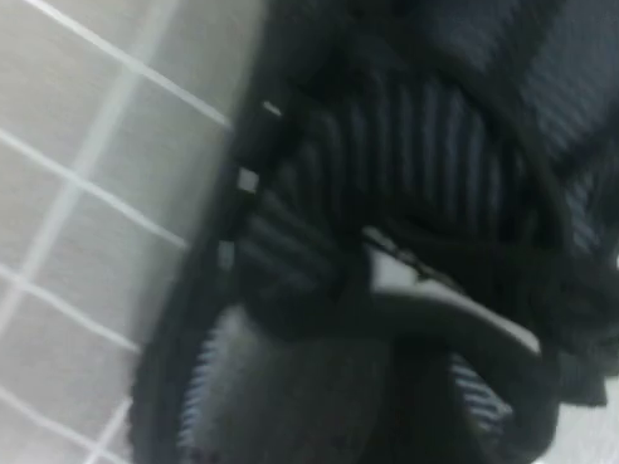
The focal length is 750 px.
Query: Estimate the real-world distance between pixel (29, 360) and pixel (14, 434).
Result: ~28 millimetres
Query: Estimate the distance from the camera to pixel (127, 82).
Result: It's about 213 millimetres away.
Query: Pixel (14, 434) nearer to the lens than pixel (37, 52)? Answer yes or no.
Result: no
Query: Compute the depth of pixel (121, 396) in camera coordinates.
Result: Estimated at 243 millimetres.
Query: From the camera's point of view, is pixel (29, 360) more than 170 millimetres away? Answer yes or no.
Result: yes
Query: How long would a straight line from pixel (37, 52) to pixel (235, 132) be?
Result: Approximately 61 millimetres.
Query: How much distance separates the camera from pixel (235, 132)?
Result: That's 215 millimetres.
Query: How far away does pixel (140, 308) sit from the point where this was shot?
Result: Pixel (140, 308) sits about 234 millimetres away.
